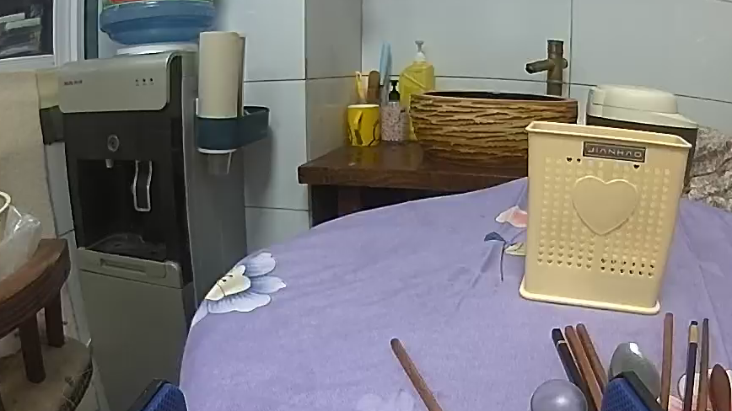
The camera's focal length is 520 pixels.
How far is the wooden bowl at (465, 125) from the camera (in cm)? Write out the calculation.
True size ≈ 13.6 cm
Edges: (491, 160), (494, 93)
Size in the image = √((494 − 491)² + (160 − 93)²) = 67 px
Depth = focal length × true size / size in the image = 520 × 13.6 / 67 = 105.6 cm
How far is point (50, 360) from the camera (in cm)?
50.5
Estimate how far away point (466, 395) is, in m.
0.322
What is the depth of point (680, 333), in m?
0.384
